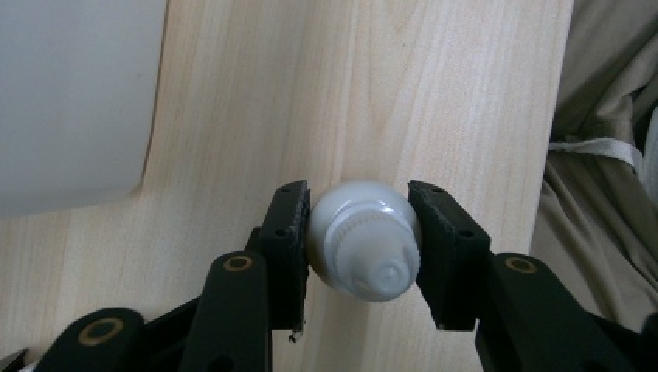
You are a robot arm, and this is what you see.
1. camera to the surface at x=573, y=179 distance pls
256 mm
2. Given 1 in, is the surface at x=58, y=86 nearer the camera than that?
no
